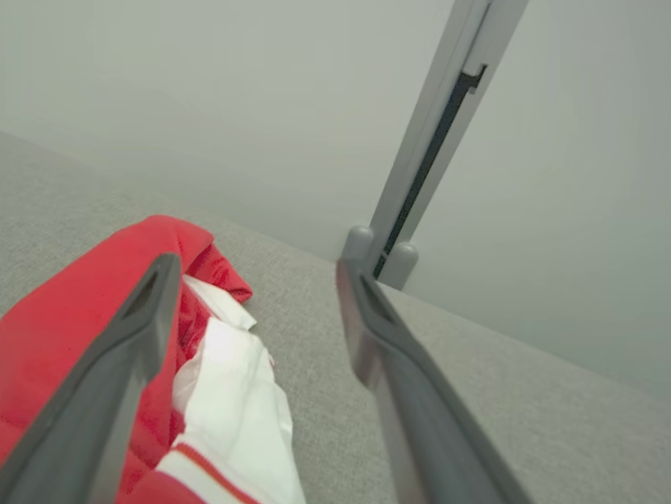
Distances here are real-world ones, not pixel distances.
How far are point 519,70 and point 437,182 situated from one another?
0.507 feet

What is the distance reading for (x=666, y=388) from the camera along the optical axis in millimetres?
611

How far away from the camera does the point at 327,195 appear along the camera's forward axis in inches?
24.19

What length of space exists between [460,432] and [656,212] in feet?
1.801

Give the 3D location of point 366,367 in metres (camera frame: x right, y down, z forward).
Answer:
(0.006, 0.024, 0.085)

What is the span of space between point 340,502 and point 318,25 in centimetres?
49.8

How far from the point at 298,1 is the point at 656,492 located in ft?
1.821

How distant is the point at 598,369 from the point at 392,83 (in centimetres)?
50.0

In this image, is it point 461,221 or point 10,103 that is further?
point 10,103

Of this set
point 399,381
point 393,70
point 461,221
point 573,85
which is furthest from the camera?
point 461,221

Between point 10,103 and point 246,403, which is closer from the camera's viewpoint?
point 246,403

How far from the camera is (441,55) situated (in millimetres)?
471

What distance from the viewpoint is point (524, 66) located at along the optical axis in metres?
0.455

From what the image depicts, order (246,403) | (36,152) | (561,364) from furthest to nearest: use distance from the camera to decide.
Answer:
(36,152) → (561,364) → (246,403)

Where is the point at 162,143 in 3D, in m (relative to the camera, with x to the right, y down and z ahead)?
(-0.305, -0.194, 0.657)

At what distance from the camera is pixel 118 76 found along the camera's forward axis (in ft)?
1.996

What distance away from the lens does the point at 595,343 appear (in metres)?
0.610

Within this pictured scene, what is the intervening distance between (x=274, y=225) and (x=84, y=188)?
0.354 m

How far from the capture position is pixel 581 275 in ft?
1.847

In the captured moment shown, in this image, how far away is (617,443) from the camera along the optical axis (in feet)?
0.954

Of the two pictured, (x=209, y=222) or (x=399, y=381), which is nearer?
(x=399, y=381)

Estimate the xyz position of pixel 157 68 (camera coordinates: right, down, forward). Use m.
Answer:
(-0.279, -0.291, 0.580)

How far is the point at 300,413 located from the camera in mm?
230
